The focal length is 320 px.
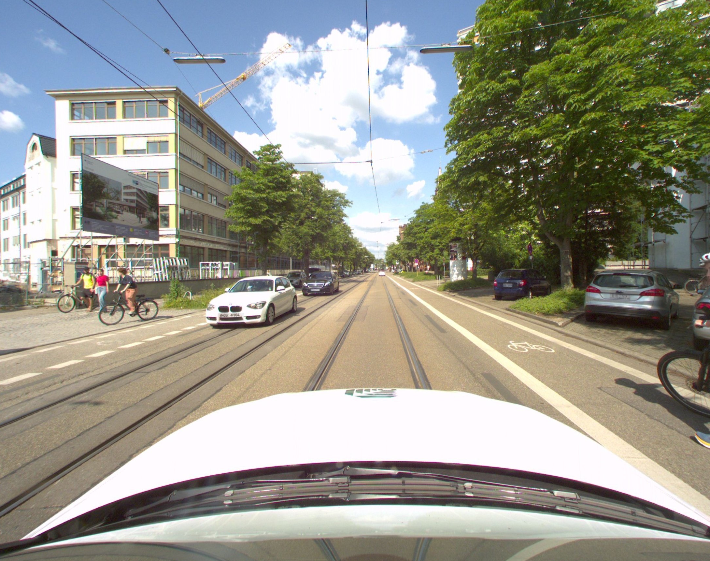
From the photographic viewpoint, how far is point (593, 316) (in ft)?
28.7

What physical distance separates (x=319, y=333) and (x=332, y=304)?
6666 mm

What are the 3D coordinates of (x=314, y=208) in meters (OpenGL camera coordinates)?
(-4.39, 7.78, -34.55)

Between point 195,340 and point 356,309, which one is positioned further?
point 356,309

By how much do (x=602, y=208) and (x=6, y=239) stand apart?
321ft

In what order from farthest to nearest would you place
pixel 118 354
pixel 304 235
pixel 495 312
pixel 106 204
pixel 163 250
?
pixel 163 250 > pixel 304 235 > pixel 106 204 > pixel 495 312 > pixel 118 354

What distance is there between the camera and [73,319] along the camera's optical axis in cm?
1156

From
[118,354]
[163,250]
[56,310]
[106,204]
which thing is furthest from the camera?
[163,250]

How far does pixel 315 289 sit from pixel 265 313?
419 inches

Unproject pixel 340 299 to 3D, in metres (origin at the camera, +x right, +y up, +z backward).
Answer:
(-0.72, -0.98, -16.87)

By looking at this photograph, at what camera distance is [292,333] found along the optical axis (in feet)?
25.3

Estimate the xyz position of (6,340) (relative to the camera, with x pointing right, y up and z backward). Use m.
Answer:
(-8.86, -1.48, -8.46)

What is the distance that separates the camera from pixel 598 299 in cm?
806

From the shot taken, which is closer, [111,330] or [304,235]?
[111,330]

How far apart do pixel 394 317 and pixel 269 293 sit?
392cm

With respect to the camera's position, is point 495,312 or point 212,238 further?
point 212,238

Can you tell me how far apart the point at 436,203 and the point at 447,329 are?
21322 millimetres

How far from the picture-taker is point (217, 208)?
142 feet

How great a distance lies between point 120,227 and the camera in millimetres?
16779

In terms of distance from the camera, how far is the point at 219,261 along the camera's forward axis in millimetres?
37494

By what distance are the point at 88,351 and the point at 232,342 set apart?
280 centimetres

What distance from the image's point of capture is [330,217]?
113 ft

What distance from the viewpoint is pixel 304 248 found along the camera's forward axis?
3730cm
